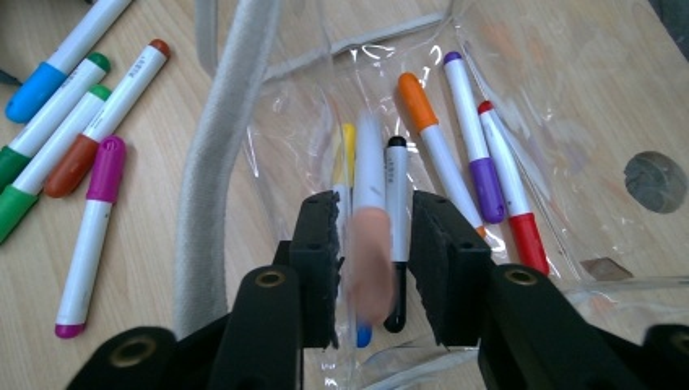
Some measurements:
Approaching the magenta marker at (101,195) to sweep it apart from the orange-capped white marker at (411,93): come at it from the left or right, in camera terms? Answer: right
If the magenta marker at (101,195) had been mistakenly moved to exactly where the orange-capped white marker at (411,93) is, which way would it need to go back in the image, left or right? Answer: left
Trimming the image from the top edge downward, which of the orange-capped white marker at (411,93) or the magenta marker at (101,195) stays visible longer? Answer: the magenta marker
